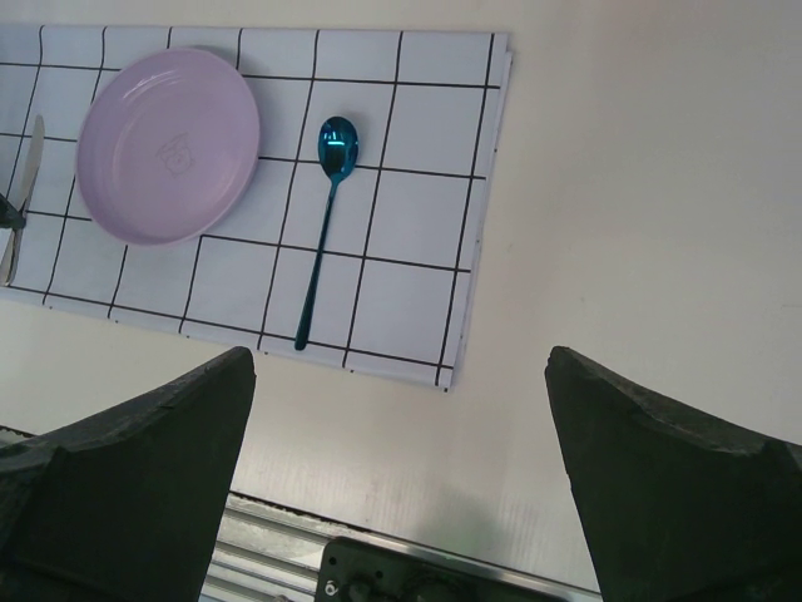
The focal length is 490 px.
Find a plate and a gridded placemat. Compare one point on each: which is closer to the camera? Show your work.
Plate: at (168, 143), depth: about 48.6 cm
Gridded placemat: at (421, 94), depth: about 44.1 cm
Depths: 44.1 < 48.6
Closer: gridded placemat
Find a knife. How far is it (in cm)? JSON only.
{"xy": [38, 138], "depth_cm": 52.7}
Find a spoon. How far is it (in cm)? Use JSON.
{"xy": [338, 141], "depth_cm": 42.1}
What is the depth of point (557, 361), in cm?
14.0
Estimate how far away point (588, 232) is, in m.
0.397
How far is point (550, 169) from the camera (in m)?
0.409
